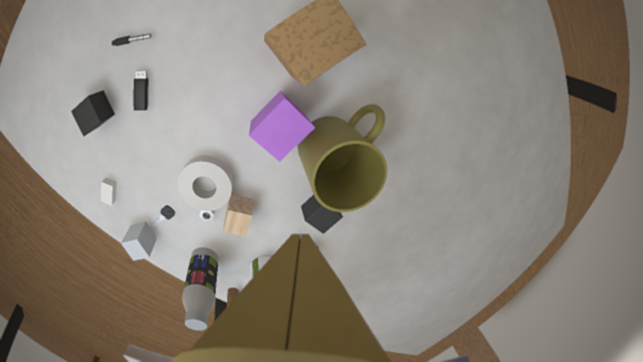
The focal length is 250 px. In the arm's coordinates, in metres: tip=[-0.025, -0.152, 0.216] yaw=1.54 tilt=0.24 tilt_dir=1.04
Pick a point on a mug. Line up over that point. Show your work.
Mug: at (348, 164)
Where the gripper would land: (281, 156)
Gap right in the image: about 0.089 m
Gap up in the image: about -0.040 m
Image right, in the arm's axes = (cos(yaw), sin(yaw)) = (cos(1.54), sin(1.54)) = (0.031, 1.000)
Image up, in the arm's axes = (-sin(yaw), cos(yaw)) = (-1.000, 0.031)
Move = gap right * image right + gap up * image up = 0.089 * (0.031, 1.000) + (-0.040) * (-1.000, 0.031) = (0.043, 0.088) m
New position = tip + move = (-0.025, -0.152) + (0.043, 0.088) = (0.018, -0.064) m
Length of the move = sqrt(0.043^2 + 0.088^2) = 0.098 m
Lined up before the move (within 0.02 m)? 0.098 >= 0.02, so no
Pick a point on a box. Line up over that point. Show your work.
Box: at (313, 39)
Where the gripper would land: (281, 156)
Gap right in the image: about 0.027 m
Gap up in the image: about 0.113 m
Image right, in the arm's axes = (cos(yaw), sin(yaw)) = (cos(1.54), sin(1.54)) = (0.031, 1.000)
Image up, in the arm's axes = (-sin(yaw), cos(yaw)) = (-1.000, 0.031)
Move = gap right * image right + gap up * image up = 0.027 * (0.031, 1.000) + 0.113 * (-1.000, 0.031) = (-0.112, 0.031) m
New position = tip + move = (-0.025, -0.152) + (-0.112, 0.031) = (-0.137, -0.121) m
Length of the move = sqrt((-0.112)^2 + 0.031^2) = 0.116 m
Lined up before the move (within 0.02 m)? 0.116 >= 0.02, so no
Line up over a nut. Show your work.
Nut: at (205, 216)
Where the gripper would land: (281, 156)
Gap right in the image: about -0.113 m
Gap up in the image: about -0.102 m
Image right, in the arm's axes = (cos(yaw), sin(yaw)) = (cos(1.54), sin(1.54)) = (0.031, 1.000)
Image up, in the arm's axes = (-sin(yaw), cos(yaw)) = (-1.000, 0.031)
Move = gap right * image right + gap up * image up = -0.113 * (0.031, 1.000) + (-0.102) * (-1.000, 0.031) = (0.098, -0.116) m
New position = tip + move = (-0.025, -0.152) + (0.098, -0.116) = (0.073, -0.268) m
Length of the move = sqrt(0.098^2 + (-0.116)^2) = 0.152 m
Lined up before the move (within 0.02 m)? 0.152 >= 0.02, so no
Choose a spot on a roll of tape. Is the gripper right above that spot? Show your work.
Roll of tape: at (200, 195)
Where the gripper would land: (281, 156)
Gap right in the image: about -0.109 m
Gap up in the image: about -0.060 m
Image right, in the arm's axes = (cos(yaw), sin(yaw)) = (cos(1.54), sin(1.54)) = (0.031, 1.000)
Image up, in the arm's axes = (-sin(yaw), cos(yaw)) = (-1.000, 0.031)
Move = gap right * image right + gap up * image up = -0.109 * (0.031, 1.000) + (-0.060) * (-1.000, 0.031) = (0.057, -0.111) m
New position = tip + move = (-0.025, -0.152) + (0.057, -0.111) = (0.032, -0.263) m
Length of the move = sqrt(0.057^2 + (-0.111)^2) = 0.125 m
Lined up (within 0.02 m)? 0.125 >= 0.02, so no
